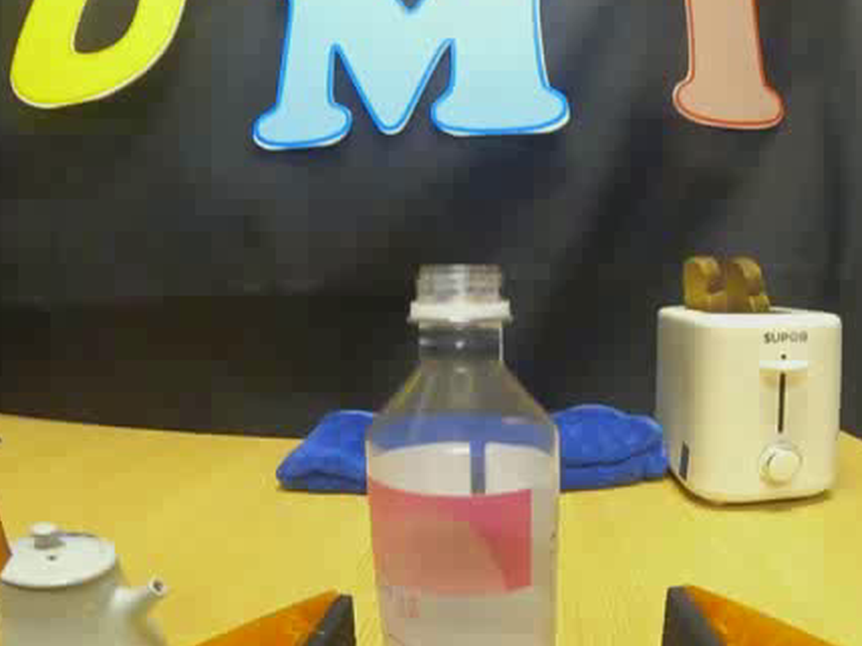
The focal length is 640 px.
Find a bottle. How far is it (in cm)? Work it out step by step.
Position in the image: (462, 435)
Opposite edges: (369, 519), (556, 519)
Size in pixels = 556 - 369 = 187 px
Real size ~ 5.4 cm
Distance = focal length * real size / size in pixels = 640 * 5.4 / 187 = 18.5 cm
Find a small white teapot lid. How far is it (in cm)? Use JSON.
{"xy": [59, 560], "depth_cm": 19.4}
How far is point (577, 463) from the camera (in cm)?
53.2
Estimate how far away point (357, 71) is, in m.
0.667
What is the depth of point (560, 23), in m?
0.663
